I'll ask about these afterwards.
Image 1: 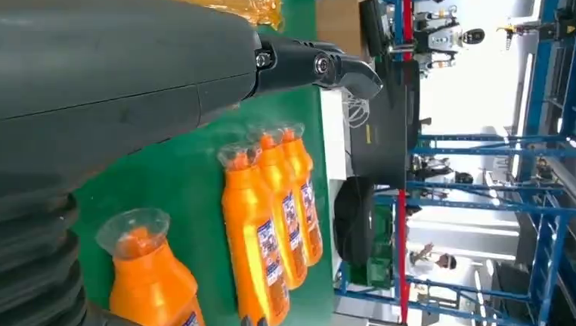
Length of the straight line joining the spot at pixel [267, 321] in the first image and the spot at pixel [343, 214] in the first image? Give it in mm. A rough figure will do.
About 553 mm
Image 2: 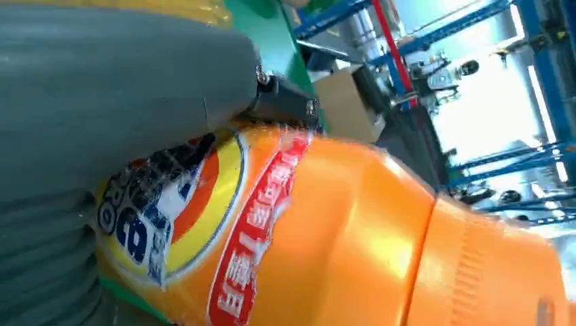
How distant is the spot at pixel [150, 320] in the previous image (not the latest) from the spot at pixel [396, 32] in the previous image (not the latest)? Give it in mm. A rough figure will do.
About 2207 mm
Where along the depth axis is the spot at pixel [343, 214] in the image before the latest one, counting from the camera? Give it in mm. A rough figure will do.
About 974 mm
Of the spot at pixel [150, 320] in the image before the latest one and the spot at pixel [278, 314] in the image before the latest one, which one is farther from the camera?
The spot at pixel [278, 314] in the image before the latest one
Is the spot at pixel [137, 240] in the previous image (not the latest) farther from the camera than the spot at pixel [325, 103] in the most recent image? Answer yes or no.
No
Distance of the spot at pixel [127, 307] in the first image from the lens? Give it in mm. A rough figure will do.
About 284 mm
